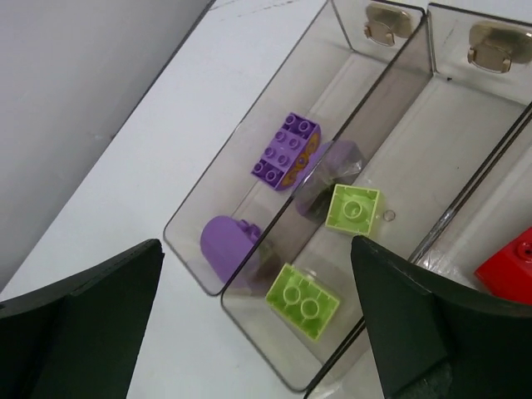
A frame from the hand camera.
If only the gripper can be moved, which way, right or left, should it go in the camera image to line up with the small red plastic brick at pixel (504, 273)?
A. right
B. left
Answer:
A. right
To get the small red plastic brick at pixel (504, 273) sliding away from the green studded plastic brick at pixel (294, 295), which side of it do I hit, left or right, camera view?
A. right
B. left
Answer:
B. left
